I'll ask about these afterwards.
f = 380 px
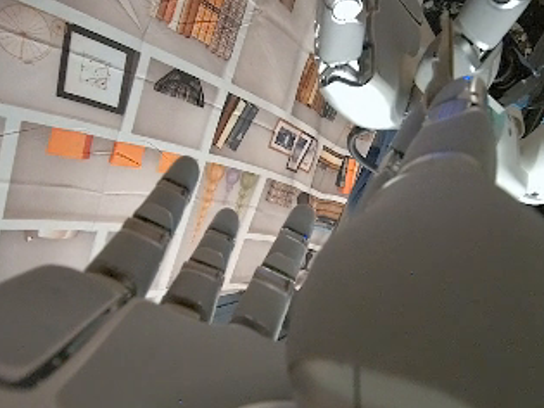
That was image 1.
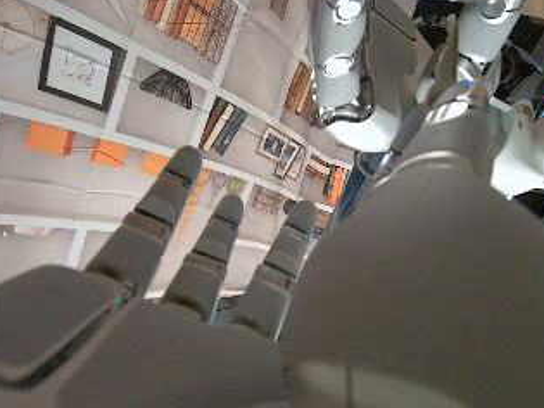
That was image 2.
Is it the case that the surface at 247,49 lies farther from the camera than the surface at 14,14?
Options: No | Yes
Yes
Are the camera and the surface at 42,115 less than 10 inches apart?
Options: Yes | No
No
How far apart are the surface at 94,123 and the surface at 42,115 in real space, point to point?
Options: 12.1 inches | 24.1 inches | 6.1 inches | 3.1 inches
3.1 inches
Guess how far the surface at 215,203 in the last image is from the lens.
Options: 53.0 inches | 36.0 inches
36.0 inches
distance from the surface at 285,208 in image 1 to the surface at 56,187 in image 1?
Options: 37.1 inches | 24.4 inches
24.4 inches
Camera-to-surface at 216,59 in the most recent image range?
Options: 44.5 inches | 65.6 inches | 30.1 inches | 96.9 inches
30.1 inches
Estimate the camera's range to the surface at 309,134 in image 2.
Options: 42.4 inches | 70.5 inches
42.4 inches
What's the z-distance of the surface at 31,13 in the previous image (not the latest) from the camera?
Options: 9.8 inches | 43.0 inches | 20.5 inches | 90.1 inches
20.5 inches
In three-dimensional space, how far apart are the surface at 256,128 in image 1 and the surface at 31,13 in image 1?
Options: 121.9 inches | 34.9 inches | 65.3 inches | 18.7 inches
18.7 inches
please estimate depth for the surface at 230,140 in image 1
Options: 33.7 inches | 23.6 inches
33.7 inches
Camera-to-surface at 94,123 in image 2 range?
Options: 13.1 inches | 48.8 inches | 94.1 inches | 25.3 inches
25.3 inches
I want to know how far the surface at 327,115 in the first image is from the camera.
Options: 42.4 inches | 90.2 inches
42.4 inches
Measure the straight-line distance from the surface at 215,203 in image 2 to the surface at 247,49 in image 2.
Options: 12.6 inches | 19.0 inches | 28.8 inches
12.6 inches
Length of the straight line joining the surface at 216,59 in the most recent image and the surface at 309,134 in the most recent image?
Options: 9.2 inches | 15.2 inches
15.2 inches
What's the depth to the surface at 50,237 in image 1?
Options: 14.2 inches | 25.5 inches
25.5 inches
